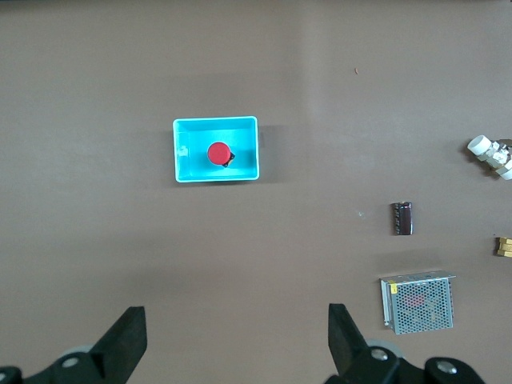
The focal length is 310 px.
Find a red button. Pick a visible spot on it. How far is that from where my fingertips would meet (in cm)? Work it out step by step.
Where the fingertips would meet: at (239, 312), depth ~ 16.4 cm
Red button: at (219, 152), depth ~ 52.2 cm
Forward = object depth - fingertip depth = 52.2 - 16.4 = 35.8 cm
Right of the fingertips ~ -5.5 cm
Down from the fingertips ~ -13.5 cm
Straight-line distance = sqrt(forward**2 + right**2 + down**2) = sqrt(35.8**2 + (-5.5)**2 + (-13.5)**2) = 38.7 cm
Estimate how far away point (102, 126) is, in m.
0.598
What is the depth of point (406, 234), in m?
0.581
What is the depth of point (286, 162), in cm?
60.0
